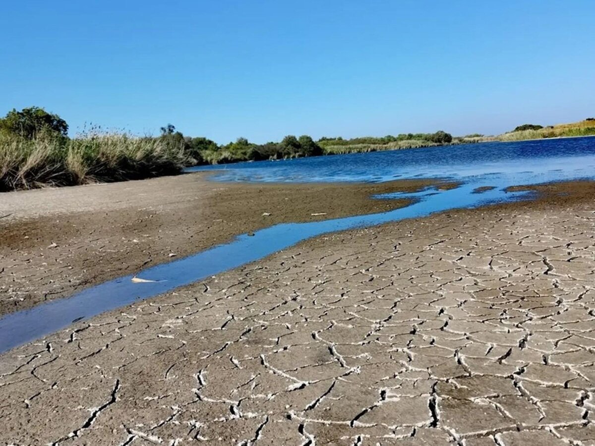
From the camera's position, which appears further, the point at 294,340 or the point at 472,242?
the point at 472,242

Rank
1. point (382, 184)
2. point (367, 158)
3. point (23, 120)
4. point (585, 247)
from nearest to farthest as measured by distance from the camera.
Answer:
point (585, 247) < point (382, 184) < point (23, 120) < point (367, 158)

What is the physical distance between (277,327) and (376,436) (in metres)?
1.57

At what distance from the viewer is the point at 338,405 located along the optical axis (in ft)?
8.27

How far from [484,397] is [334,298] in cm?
193

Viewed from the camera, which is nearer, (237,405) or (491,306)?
(237,405)

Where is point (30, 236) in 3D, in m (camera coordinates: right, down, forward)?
(-4.77, 0.23, 8.40)

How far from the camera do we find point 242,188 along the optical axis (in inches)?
684

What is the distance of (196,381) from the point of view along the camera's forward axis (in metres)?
2.88

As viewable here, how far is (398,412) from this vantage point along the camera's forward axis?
2.41 meters

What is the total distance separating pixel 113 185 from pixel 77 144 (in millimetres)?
3905

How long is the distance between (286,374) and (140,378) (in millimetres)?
933

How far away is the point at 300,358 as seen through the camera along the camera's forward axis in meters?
3.12

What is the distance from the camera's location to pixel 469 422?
2281 millimetres

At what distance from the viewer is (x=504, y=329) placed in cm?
338

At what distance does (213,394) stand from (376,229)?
537cm

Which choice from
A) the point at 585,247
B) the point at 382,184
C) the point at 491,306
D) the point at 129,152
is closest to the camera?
the point at 491,306

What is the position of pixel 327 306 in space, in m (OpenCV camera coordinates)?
(0.26, 0.73, 4.11)

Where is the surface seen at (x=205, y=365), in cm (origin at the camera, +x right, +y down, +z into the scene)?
(-61, 94, 310)

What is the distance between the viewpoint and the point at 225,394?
2.70 m

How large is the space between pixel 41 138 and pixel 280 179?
11367 millimetres

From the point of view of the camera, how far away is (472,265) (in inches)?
200

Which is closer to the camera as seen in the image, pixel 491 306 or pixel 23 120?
pixel 491 306
